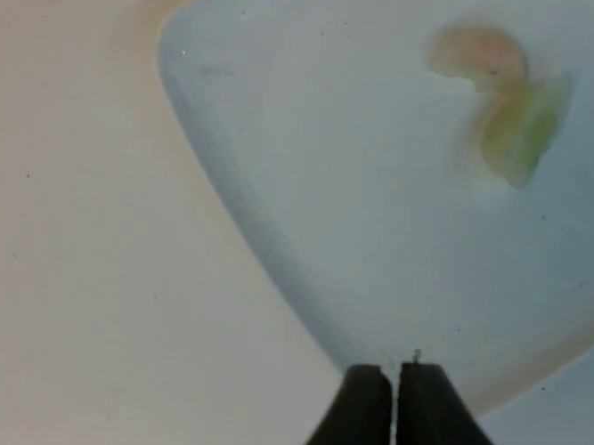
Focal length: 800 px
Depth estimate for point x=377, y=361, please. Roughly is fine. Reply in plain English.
That's 0.35m.
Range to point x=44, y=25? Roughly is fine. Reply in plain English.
The camera is 0.39m from point x=44, y=25.
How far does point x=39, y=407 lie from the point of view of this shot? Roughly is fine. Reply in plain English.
0.35m, roughly.
